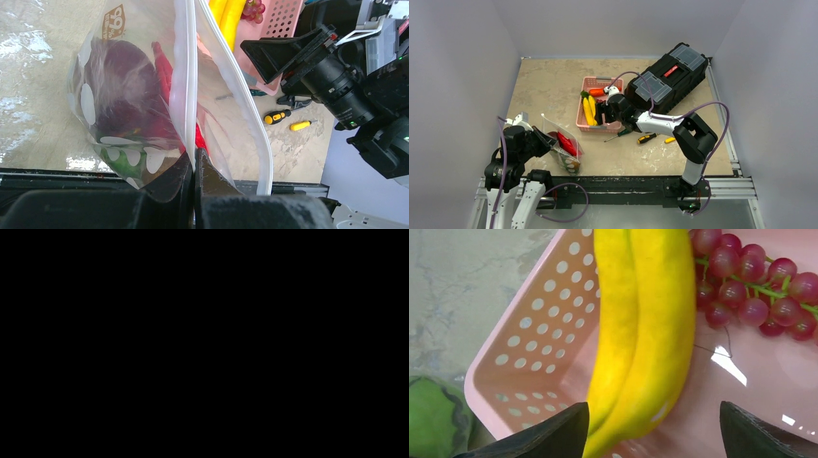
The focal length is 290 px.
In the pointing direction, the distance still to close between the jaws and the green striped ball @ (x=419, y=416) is 0.039 m.
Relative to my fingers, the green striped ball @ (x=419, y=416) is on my left.
